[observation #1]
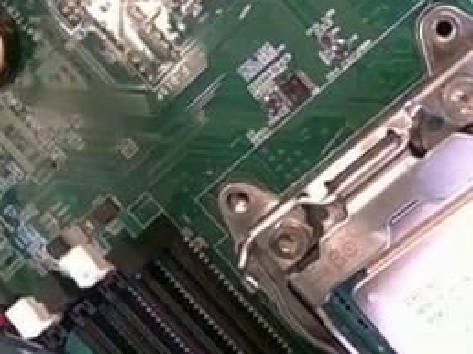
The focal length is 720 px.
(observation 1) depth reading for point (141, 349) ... 17.5 centimeters
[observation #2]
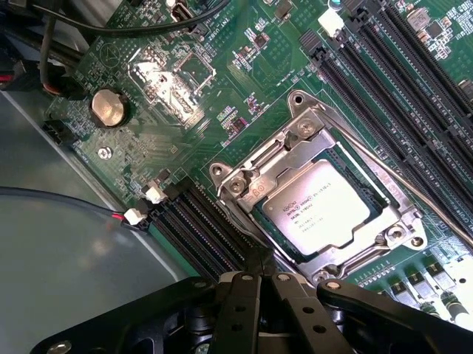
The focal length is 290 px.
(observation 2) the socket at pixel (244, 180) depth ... 15.6 centimeters
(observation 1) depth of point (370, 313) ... 15.3 centimeters
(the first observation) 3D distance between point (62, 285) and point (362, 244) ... 6.5 centimeters
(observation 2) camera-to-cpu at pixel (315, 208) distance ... 14.9 centimeters
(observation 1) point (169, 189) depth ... 16.6 centimeters
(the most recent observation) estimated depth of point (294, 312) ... 8.5 centimeters
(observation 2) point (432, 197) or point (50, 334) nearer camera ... Point (50, 334)
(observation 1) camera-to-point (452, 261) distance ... 14.6 centimeters
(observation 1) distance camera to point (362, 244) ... 15.1 centimeters
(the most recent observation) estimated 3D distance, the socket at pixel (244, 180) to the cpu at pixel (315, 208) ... 4.0 centimeters
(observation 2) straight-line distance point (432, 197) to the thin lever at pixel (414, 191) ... 1.1 centimeters
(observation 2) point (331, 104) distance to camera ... 14.0 centimeters
